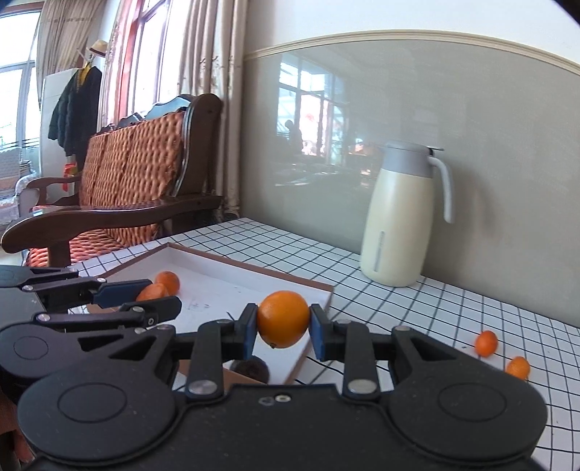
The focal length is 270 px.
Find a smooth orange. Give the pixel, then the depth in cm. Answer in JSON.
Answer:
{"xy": [284, 319], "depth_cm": 12.7}

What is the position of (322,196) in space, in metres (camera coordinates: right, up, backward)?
(0.087, 0.106, -0.728)

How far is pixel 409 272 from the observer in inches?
19.25

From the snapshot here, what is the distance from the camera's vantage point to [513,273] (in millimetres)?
444

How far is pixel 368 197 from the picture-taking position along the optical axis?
2.123ft

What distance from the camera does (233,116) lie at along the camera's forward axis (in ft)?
2.657

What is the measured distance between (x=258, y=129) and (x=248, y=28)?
16.41 inches

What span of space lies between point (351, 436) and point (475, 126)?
2.042 ft

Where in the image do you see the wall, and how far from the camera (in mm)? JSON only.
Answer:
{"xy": [477, 217], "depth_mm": 485}

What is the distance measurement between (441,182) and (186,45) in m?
1.014

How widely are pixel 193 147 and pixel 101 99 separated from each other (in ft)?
5.654

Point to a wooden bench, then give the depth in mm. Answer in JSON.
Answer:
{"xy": [126, 181], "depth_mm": 1005}

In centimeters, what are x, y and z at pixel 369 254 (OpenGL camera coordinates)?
(15.7, -3.6, -51.8)

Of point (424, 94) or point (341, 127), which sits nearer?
point (424, 94)

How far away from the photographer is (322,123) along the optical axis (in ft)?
2.235

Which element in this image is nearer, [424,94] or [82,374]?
[82,374]

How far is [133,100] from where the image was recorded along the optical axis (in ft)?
5.654

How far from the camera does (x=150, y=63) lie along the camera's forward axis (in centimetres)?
153.0

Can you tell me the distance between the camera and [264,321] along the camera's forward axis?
0.128 metres

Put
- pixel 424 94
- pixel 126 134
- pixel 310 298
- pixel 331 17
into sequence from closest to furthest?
pixel 310 298
pixel 424 94
pixel 331 17
pixel 126 134

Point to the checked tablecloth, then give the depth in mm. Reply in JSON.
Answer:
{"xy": [435, 308], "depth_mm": 430}
